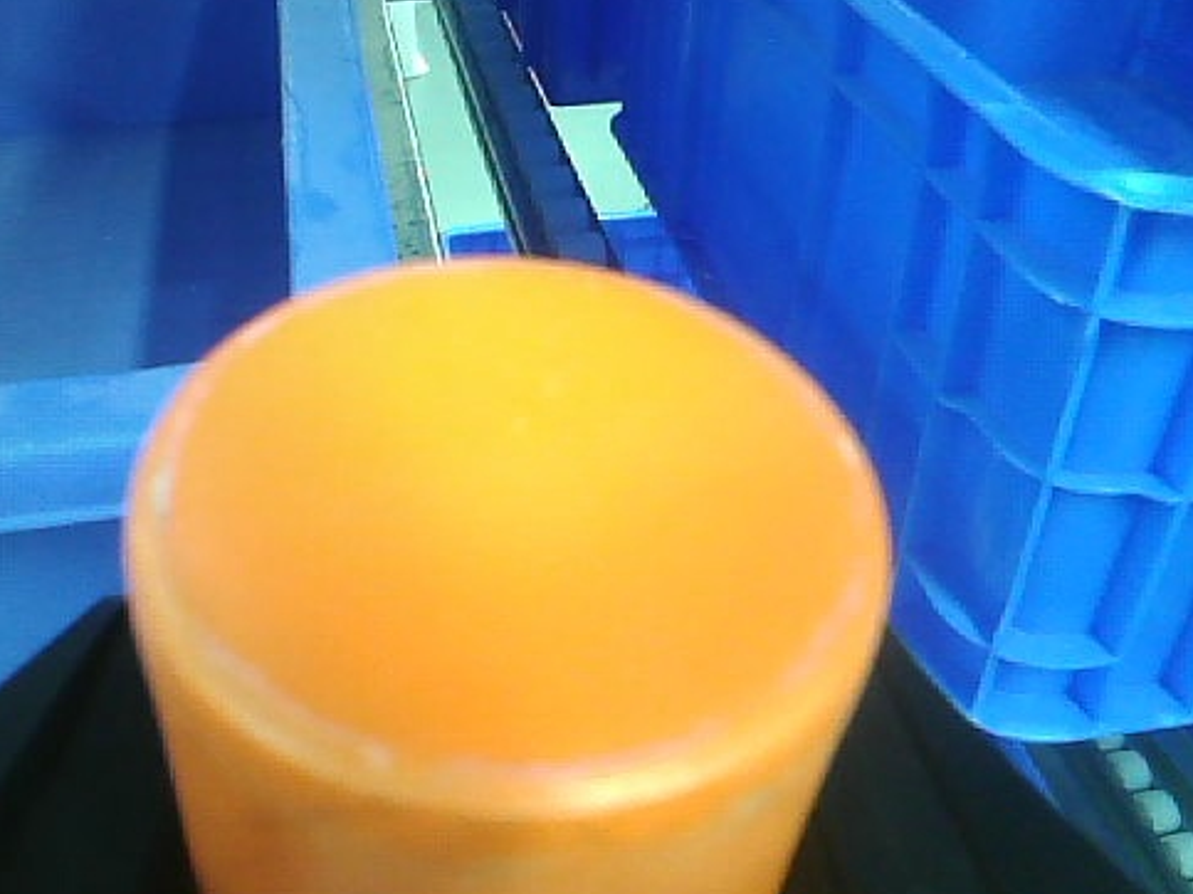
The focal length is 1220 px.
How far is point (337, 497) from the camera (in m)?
0.076
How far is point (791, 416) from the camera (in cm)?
8.3
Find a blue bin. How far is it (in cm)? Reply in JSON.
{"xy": [949, 124], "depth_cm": 30.6}
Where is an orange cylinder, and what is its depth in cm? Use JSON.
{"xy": [510, 549], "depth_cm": 7.3}
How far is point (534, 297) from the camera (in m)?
0.090
